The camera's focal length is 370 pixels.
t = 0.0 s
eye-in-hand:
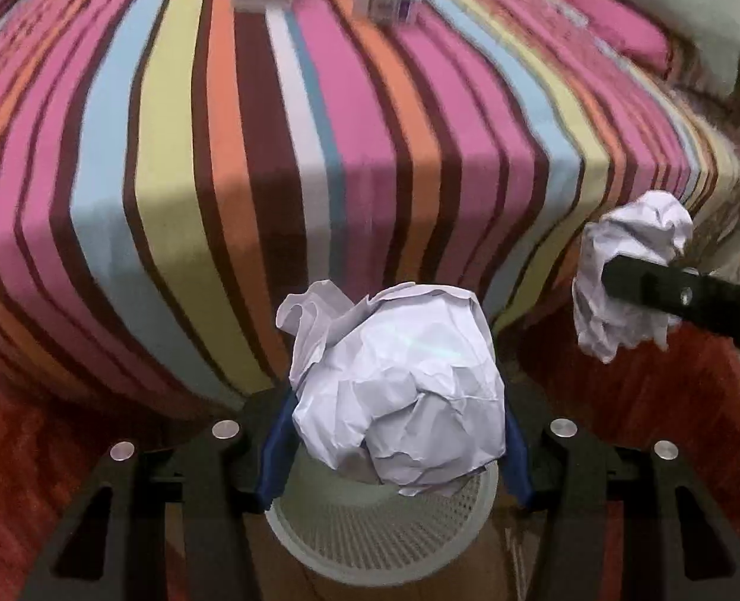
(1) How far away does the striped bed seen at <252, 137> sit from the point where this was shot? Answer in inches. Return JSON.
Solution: {"answer_in": 6.1}
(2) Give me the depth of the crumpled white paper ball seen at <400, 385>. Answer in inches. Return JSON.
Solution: {"answer_in": 3.2}
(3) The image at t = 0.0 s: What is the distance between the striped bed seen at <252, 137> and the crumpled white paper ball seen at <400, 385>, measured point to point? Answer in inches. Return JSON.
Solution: {"answer_in": 5.4}
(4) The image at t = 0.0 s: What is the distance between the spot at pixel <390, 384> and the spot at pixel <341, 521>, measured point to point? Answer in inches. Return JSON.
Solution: {"answer_in": 18.0}
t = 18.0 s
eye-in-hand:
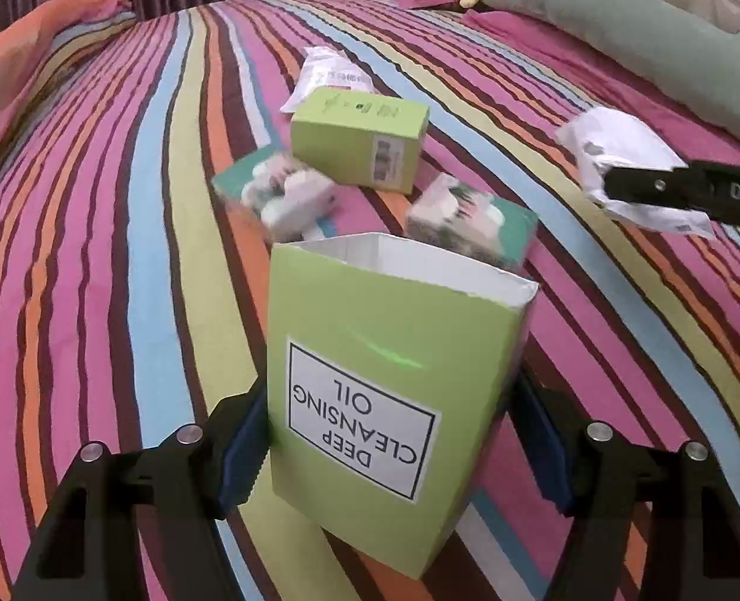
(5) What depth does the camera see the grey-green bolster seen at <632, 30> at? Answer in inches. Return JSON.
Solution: {"answer_in": 12.0}
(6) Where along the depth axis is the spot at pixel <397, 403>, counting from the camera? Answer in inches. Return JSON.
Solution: {"answer_in": 2.9}
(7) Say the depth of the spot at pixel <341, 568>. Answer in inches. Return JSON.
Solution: {"answer_in": 4.7}
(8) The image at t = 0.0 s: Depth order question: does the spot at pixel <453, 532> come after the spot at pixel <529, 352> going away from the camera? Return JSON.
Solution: {"answer": false}
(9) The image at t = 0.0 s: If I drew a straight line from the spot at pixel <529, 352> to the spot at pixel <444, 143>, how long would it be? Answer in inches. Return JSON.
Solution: {"answer_in": 16.7}
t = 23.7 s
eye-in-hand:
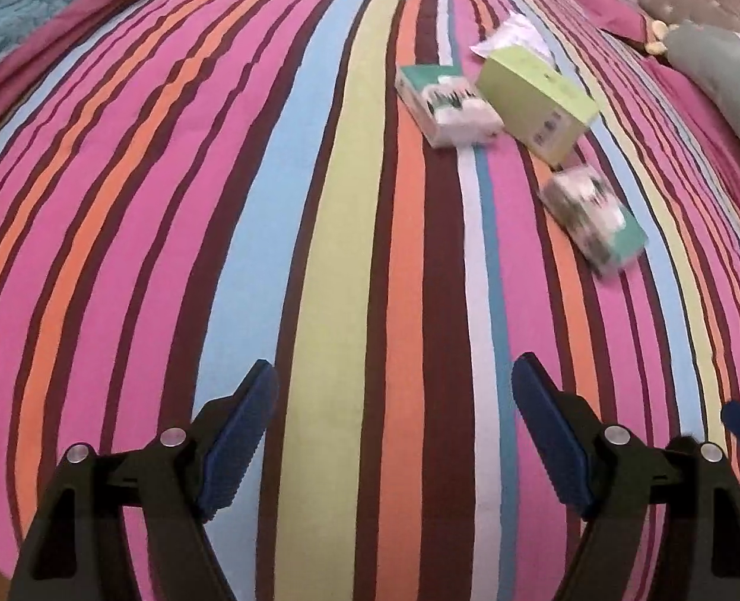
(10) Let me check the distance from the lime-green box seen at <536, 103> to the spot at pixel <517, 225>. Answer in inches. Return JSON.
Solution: {"answer_in": 3.7}
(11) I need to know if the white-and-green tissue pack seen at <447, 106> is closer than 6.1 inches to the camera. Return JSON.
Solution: {"answer": false}
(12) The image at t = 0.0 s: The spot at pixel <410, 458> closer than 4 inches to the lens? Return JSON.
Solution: {"answer": true}
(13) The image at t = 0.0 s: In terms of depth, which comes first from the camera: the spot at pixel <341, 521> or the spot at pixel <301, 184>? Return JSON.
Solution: {"answer": "spot at pixel <301, 184>"}
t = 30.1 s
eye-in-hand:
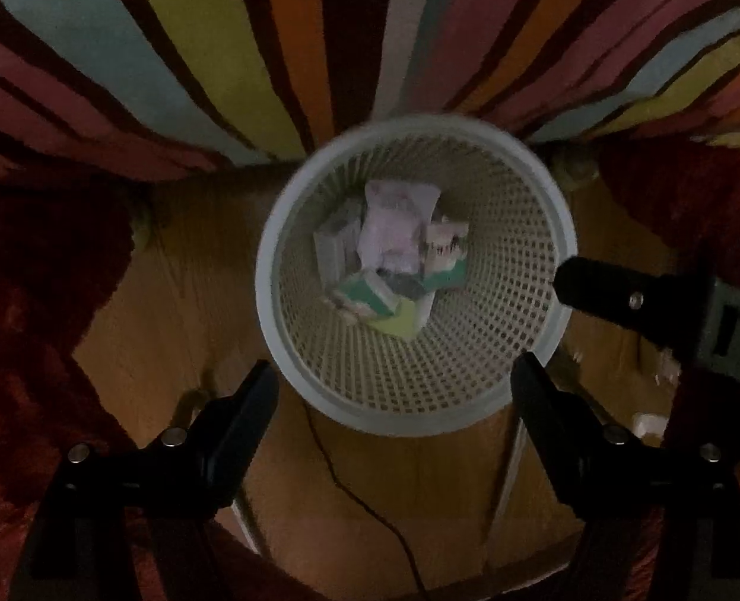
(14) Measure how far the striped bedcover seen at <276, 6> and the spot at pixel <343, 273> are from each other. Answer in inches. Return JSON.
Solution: {"answer_in": 12.1}
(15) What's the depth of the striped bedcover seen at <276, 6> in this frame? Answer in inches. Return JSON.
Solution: {"answer_in": 3.4}
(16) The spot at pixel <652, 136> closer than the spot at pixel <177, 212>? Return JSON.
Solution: {"answer": true}
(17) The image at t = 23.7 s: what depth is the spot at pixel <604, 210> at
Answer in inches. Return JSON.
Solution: {"answer_in": 7.4}
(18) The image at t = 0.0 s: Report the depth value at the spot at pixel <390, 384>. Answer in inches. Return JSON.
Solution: {"answer_in": 3.2}
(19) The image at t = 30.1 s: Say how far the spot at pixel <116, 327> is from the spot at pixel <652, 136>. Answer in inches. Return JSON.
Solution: {"answer_in": 27.6}
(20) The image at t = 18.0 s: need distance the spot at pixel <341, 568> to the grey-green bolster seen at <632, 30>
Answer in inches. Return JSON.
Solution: {"answer_in": 25.4}
